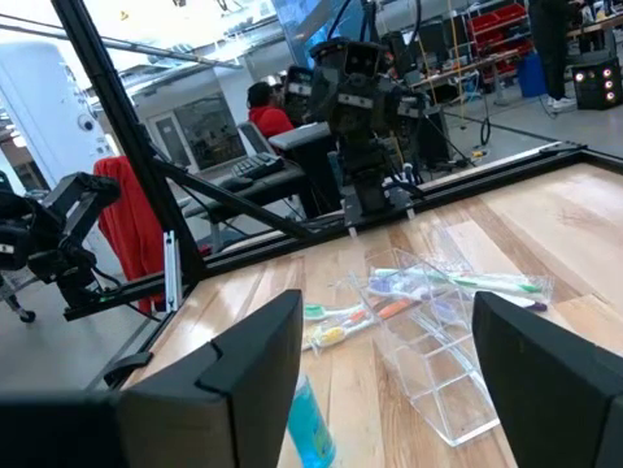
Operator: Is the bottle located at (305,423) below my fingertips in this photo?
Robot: yes
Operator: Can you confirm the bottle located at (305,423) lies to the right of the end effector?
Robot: no
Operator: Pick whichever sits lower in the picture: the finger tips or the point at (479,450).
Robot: the point at (479,450)
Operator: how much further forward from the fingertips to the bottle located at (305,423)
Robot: approximately 0.130 m
